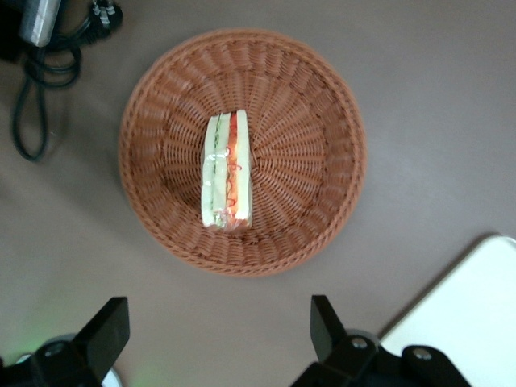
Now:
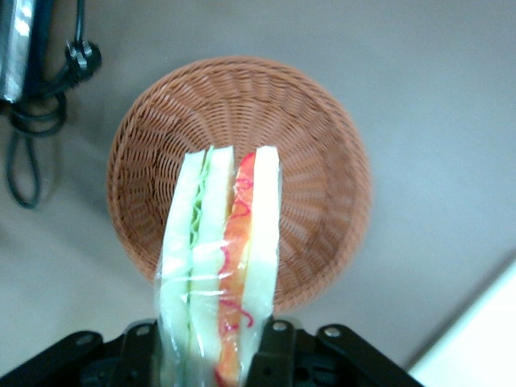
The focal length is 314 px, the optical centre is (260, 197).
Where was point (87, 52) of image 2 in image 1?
[110, 10]
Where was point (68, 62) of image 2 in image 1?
[90, 17]
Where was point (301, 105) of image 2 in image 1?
[310, 82]
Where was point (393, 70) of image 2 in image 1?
[392, 60]
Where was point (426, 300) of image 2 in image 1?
[402, 273]
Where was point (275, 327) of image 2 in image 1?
on the gripper
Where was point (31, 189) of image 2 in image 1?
[36, 142]
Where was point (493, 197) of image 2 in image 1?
[467, 184]
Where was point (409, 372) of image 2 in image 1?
[382, 338]
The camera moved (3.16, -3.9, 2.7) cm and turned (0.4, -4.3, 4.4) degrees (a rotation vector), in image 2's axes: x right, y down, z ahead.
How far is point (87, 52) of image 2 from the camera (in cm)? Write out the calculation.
In image 1: (110, 10)
Lens distortion: small
Corrected for the turn = (110, 10) rotated by (-0.4, 4.3, -4.4) degrees = (125, 30)
Parallax in x = 125 − 87 = 38 px
Pixels from centre = 125 − 260 = -135 px
Depth = (focal length × move right − pixels from centre × move ahead) ÷ parallax = (314 × 3.16 − (-135) × 2.7) ÷ 38 = (992.24 − (-364.5)) ÷ 38 = 1356.74 ÷ 38 = 35.7 cm
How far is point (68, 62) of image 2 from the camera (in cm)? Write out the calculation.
In image 1: (90, 17)
Lens distortion: small
Corrected for the turn = (90, 17) rotated by (-0.4, 4.3, -4.4) degrees = (107, 39)
Parallax in x = 107 − 68 = 39 px
Pixels from centre = 107 − 260 = -153 px
Depth = (focal length × move right − pixels from centre × move ahead) ÷ parallax = (314 × 3.16 − (-153) × 2.7) ÷ 39 = (992.24 − (-413.1)) ÷ 39 = 1405.34 ÷ 39 = 36.0 cm
